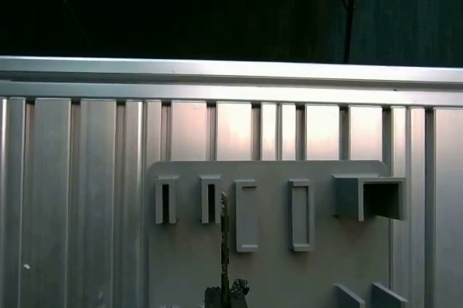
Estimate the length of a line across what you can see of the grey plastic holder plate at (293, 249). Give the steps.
Real size ≈ 20.8 cm
Opposite edges: (148, 244), (388, 243)
Size in the image = √((388 − 148)² + (244 − 243)²) = 240 px
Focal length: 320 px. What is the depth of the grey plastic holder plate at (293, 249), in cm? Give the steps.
Depth = focal length × real size / size in the image = 320 × 20.8 / 240 = 27.7 cm
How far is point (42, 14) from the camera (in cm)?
108.9
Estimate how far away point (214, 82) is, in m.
0.286
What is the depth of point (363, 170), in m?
0.279
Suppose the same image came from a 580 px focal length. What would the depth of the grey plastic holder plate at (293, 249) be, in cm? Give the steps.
Depth = focal length × real size / size in the image = 580 × 20.8 / 240 = 50.3 cm
